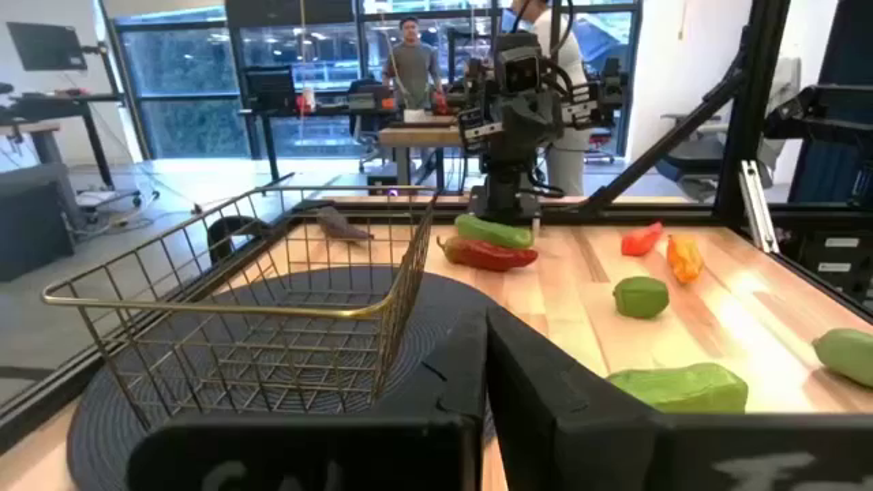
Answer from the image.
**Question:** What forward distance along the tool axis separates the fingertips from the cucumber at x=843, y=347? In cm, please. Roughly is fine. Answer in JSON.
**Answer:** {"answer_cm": 21}

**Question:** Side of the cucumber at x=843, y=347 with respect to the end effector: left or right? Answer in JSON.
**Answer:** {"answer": "right"}

